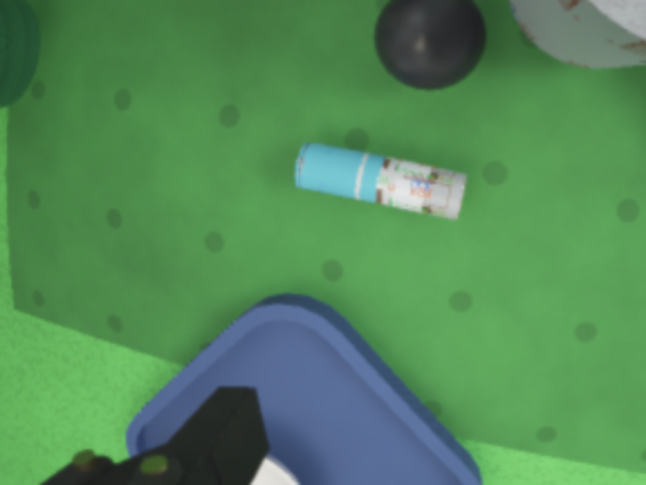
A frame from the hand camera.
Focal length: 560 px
The ball at pixel (429, 37) sits 0.17 meters from the camera.
Ranking the surface at (525, 212) and the surface at (615, 25) by depth, the farther comes out as the surface at (525, 212).
The vector from the ball at pixel (429, 37) to the tray at pixel (330, 443) has a length of 0.20 meters.
In this image, the depth of the tray at pixel (330, 443) is roughly 0.27 meters.
In this image, the depth of the battery at pixel (380, 180) is roughly 0.21 meters.
Between the surface at (72, 394) and the surface at (418, 447), the more distant from the lens is the surface at (72, 394).
The surface at (158, 225) appears at a camera distance of 0.26 meters.
